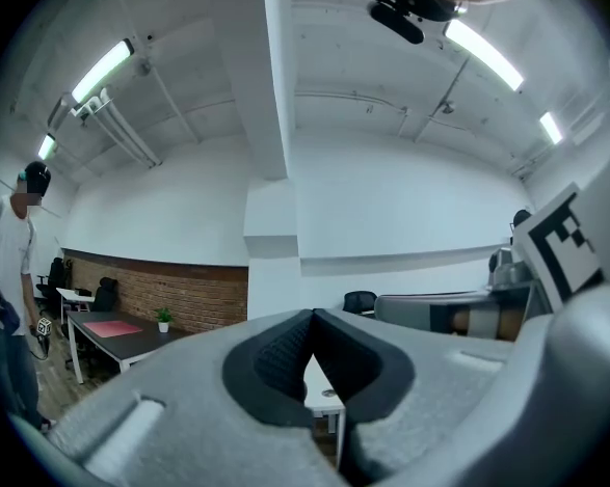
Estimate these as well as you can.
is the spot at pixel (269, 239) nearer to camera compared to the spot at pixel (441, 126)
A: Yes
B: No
A
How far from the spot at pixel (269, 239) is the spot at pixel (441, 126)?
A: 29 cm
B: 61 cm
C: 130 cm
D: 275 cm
D
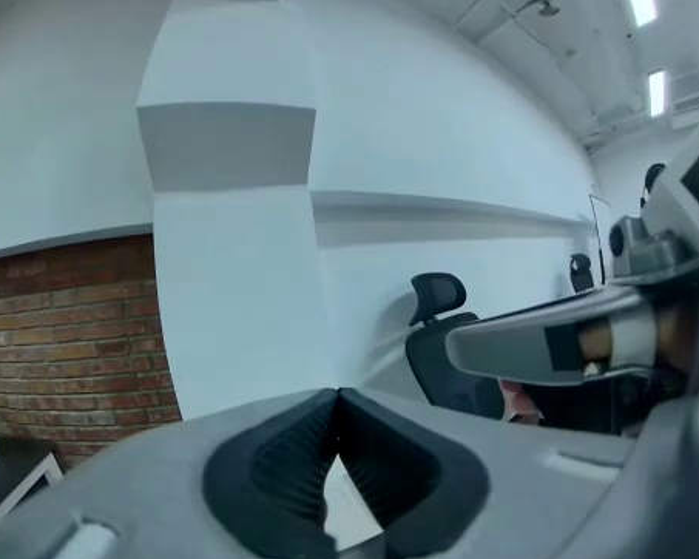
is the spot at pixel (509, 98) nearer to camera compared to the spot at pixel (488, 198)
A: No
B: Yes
A
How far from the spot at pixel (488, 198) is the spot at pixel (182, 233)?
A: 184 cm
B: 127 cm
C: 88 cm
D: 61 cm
B
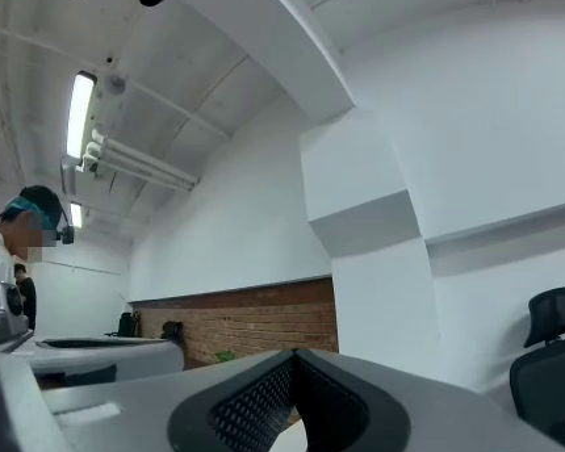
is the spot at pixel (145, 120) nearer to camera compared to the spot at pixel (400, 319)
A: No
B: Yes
A
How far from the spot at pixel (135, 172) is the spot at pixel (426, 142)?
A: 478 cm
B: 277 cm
B
